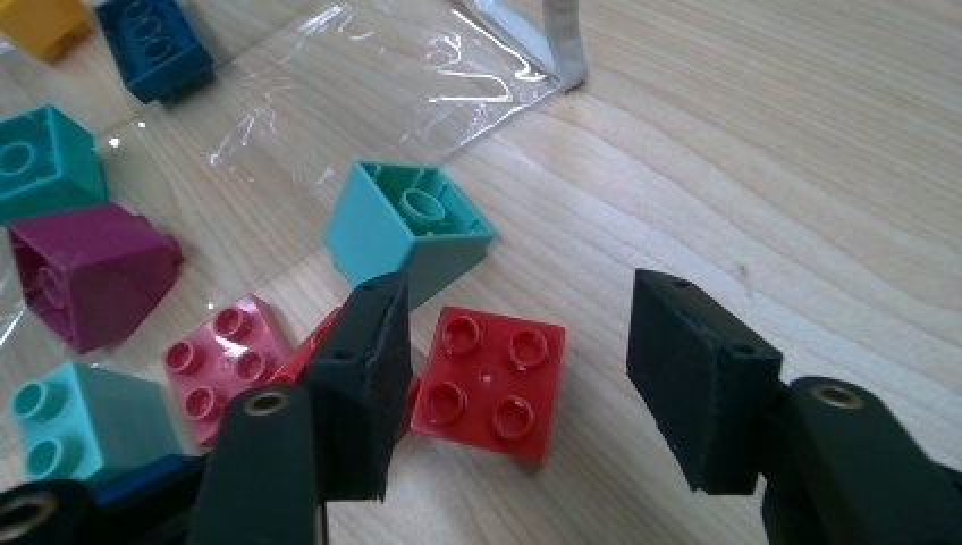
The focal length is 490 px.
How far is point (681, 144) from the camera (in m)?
0.15
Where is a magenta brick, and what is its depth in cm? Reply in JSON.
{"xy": [94, 260], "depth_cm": 13.7}
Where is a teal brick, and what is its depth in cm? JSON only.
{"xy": [404, 225], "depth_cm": 12.2}
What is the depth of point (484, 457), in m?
0.13
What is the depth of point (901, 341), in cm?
12.2
